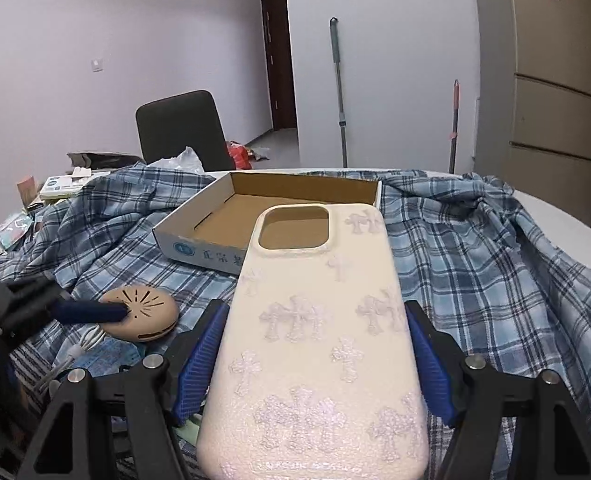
In terms of distance to the camera, which is greater: pixel [209, 35] or pixel [434, 57]? Answer in a sentence. Answer: Of pixel [209, 35] and pixel [434, 57], the one with the larger depth is pixel [209, 35].
How far from the camera would you say pixel [532, 369] is? (in meters) Answer in a sentence. Answer: Measured from the camera, pixel [532, 369] is 0.15 metres away.
Which is nearest the camera out of pixel [295, 381] and pixel [353, 75]? Answer in a sentence. Answer: From the camera's viewpoint, the closer of pixel [295, 381] and pixel [353, 75] is pixel [295, 381].
Camera distance of pixel [187, 8]? (in meters) Answer in a sentence. Answer: Pixel [187, 8] sits 1.91 metres from the camera.
Could you tell me how far apart pixel [282, 58] and pixel [532, 369] really are? (in meters) Answer in a sentence. Answer: The direct distance between pixel [282, 58] and pixel [532, 369] works out to 4.33 metres.
What's the distance to pixel [282, 58] from the camera position? (in meters) Answer in a sentence. Answer: Pixel [282, 58] is at a depth of 3.52 metres.
